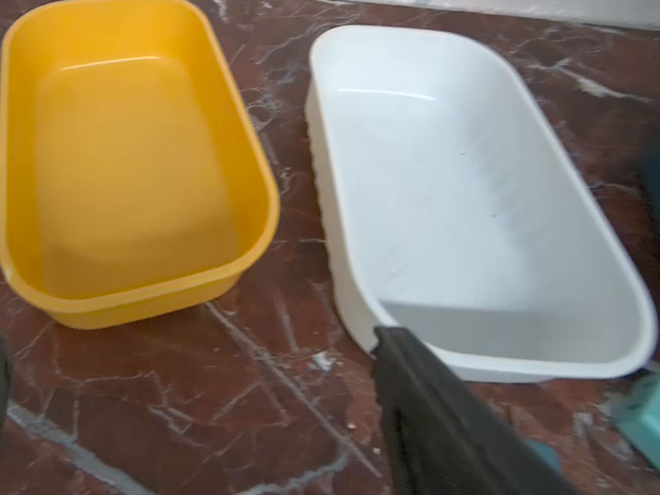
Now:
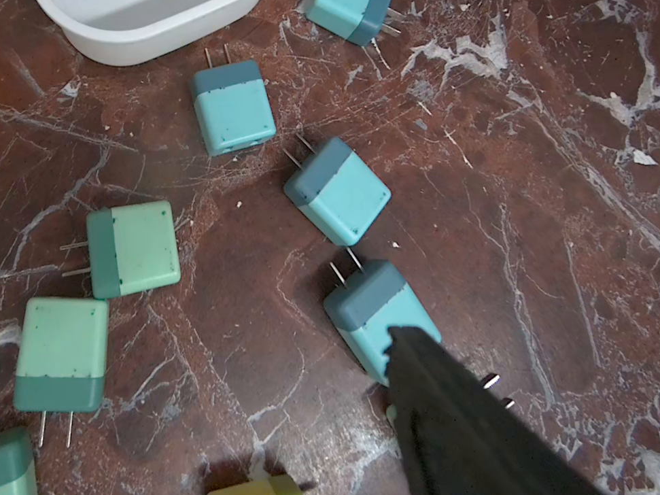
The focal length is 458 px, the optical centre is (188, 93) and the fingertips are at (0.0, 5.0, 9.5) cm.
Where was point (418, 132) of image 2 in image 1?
out of view
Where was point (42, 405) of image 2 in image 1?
out of view
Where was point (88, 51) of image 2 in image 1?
[354, 330]
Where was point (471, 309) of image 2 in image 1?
out of view
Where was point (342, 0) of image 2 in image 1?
out of view
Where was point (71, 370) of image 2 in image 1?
out of view
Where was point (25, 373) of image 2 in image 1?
out of view
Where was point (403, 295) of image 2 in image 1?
out of view
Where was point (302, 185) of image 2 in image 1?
out of view
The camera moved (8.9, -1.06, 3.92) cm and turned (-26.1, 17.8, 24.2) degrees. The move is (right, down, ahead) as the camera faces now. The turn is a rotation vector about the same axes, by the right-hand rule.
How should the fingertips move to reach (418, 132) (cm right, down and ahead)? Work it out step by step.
Match in image 1: out of view, so can't triangulate
Estimated depth ≈ 30.3 cm
Right of the camera = (x - centre x) · depth / focal length = (418 - 188) · 30.3 / 458 = 15.2 cm
Down from the camera = (y - centre y) · depth / focal length = (132 - 93) · 30.3 / 458 = 2.6 cm
From the fingertips = (right, down, depth) - fingertips = (15.2, 2.6, 30.3) - (0.0, 5.0, 9.5) = (15.2, -2.4, 20.8) cm
Is that point where the fingertips would close? no
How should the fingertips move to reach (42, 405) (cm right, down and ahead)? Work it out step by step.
Match in image 1: out of view, so can't triangulate
Estimated depth ≈ 21.2 cm
Right of the camera ≈ -6.8 cm
Down from the camera ≈ 13.6 cm
From the fingertips = (right, down, depth) - fingertips = (-6.8, 13.6, 21.2) - (0.0, 5.0, 9.5) = (-6.8, 8.6, 11.7) cm
Is that point where the fingertips would close? no
